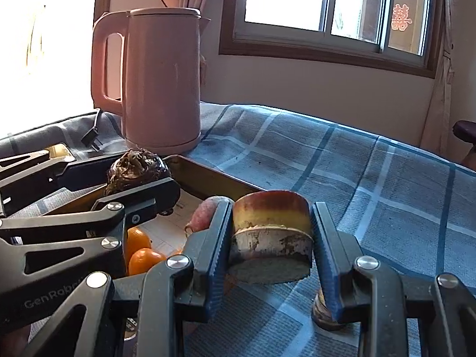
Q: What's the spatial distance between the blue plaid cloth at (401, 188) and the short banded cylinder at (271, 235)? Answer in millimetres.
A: 312mm
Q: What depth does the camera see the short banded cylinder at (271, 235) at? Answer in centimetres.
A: 9.3cm
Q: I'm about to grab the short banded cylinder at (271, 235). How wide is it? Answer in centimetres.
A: 3.0cm
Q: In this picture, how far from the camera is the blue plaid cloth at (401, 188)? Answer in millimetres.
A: 345mm
